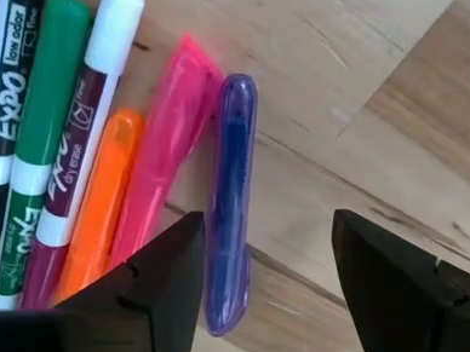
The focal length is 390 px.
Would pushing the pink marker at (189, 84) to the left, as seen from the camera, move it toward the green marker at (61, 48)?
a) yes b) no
a) yes
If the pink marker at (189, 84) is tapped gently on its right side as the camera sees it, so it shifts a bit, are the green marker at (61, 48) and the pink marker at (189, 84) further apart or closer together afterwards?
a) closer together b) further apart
a) closer together
